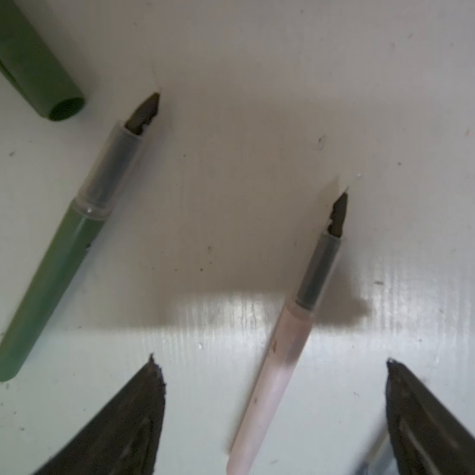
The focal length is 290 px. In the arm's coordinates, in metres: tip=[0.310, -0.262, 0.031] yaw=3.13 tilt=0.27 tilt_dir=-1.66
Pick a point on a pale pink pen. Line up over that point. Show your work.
Pale pink pen: at (294, 323)
Where the gripper would land: (271, 340)
Error right in the image ≈ 0.009 m
Error up in the image ≈ 0.007 m
Image right, in the arm's axes = (cos(yaw), sin(yaw)) = (cos(3.13), sin(3.13)) = (-1.000, 0.012)
Image up, in the arm's axes = (-sin(yaw), cos(yaw)) = (-0.012, -1.000)
Move = error right · image right + error up · image up = 0.009 · (-1.000, 0.012) + 0.007 · (-0.012, -1.000) = (-0.009, -0.007) m
Target = tip + move = (0.310, -0.262) + (-0.009, -0.007) = (0.301, -0.269) m
Distance to move = √((-0.009)² + (-0.007)²) = 0.011 m
Lined up before the move (within 0.02 m)? 0.011 < 0.02, so yes
